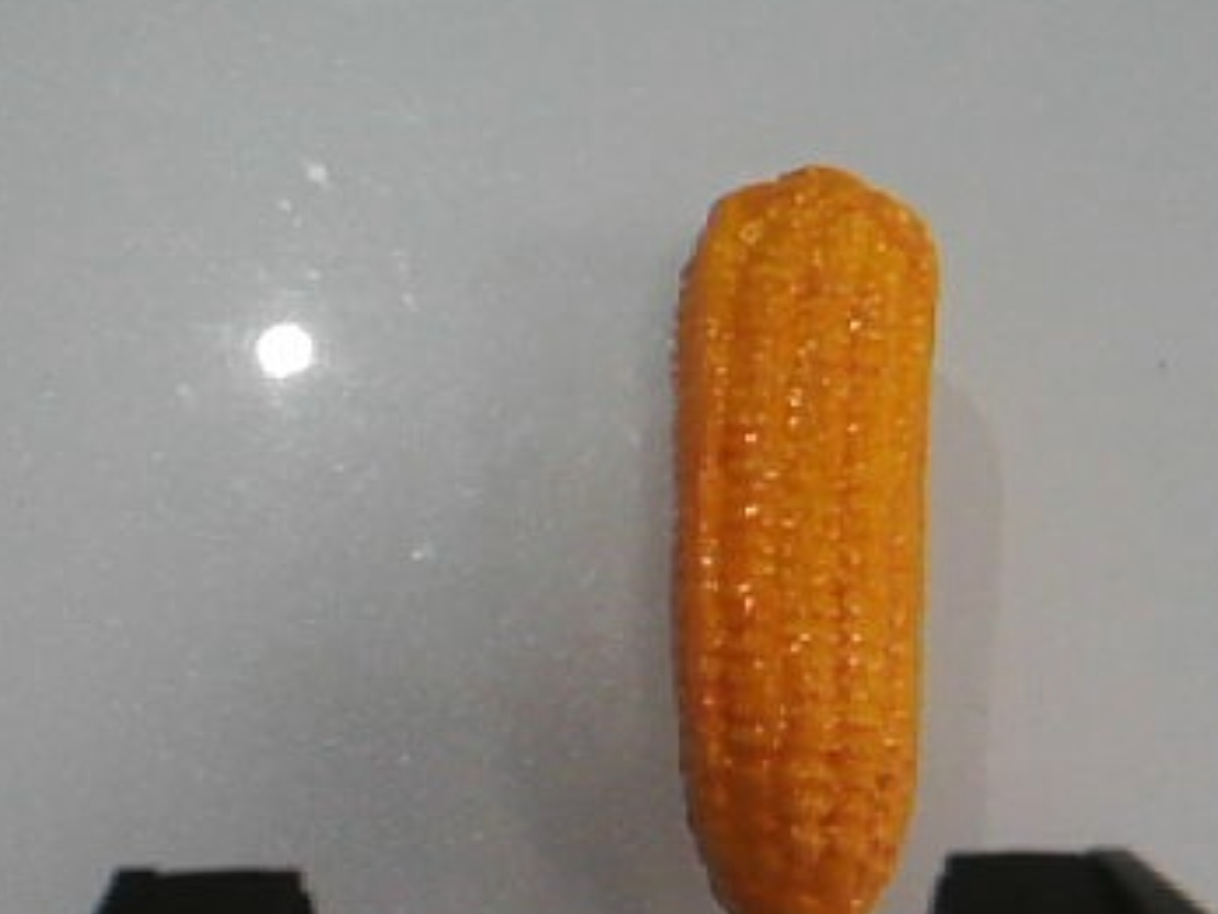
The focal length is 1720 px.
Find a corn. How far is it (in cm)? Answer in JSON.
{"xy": [810, 285], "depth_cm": 28.2}
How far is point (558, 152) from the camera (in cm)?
35.4
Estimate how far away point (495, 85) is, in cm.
36.3
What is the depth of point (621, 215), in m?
0.347
